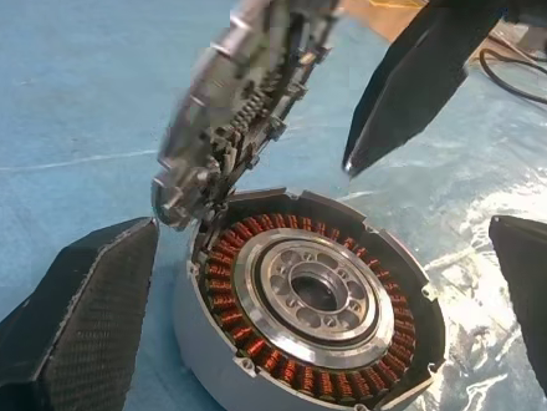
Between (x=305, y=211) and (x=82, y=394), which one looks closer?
(x=82, y=394)

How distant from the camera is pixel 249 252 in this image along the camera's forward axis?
0.171 meters

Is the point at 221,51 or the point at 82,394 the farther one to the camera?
the point at 221,51

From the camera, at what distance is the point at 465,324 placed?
231 millimetres

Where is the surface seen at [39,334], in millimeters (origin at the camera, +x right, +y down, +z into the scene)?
(-30, 17, 63)

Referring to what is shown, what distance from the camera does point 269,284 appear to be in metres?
0.162

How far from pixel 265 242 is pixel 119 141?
0.334 ft

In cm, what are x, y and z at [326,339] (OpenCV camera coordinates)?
(1.6, 4.1, 15.3)

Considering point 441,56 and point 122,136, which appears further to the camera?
point 122,136

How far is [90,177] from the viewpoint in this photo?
208 mm

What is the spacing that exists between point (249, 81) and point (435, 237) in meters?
0.178

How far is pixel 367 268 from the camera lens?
0.614ft

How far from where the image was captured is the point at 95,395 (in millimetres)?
72

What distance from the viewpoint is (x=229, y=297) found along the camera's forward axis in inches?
6.08

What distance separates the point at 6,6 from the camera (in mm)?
291

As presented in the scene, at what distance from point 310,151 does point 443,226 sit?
0.091 metres

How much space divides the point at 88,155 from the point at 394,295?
0.144 metres

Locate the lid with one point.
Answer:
(245, 76)
